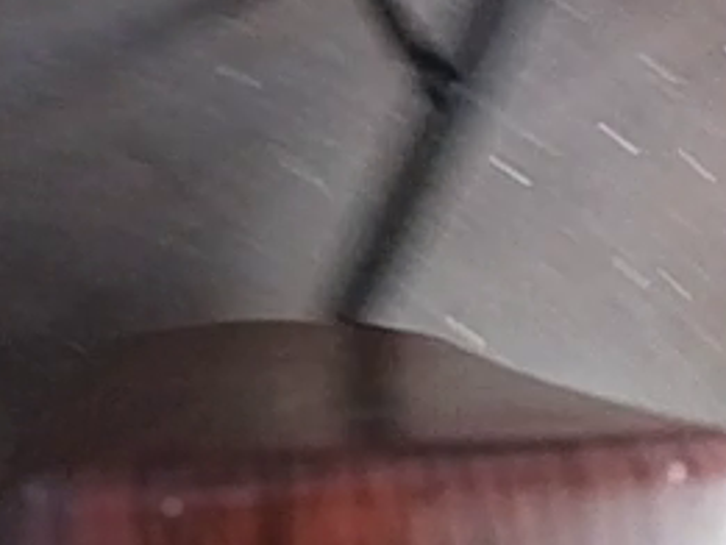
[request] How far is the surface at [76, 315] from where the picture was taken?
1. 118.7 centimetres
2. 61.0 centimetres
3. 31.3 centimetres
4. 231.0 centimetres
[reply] 3
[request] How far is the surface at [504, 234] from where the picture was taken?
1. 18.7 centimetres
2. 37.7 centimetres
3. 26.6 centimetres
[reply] 2
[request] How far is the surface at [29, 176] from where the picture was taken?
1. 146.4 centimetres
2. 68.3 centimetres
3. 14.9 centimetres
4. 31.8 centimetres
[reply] 4
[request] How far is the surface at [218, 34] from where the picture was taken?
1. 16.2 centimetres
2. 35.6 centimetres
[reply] 2
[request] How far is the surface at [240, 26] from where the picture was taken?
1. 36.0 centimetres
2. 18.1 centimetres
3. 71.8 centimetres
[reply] 1
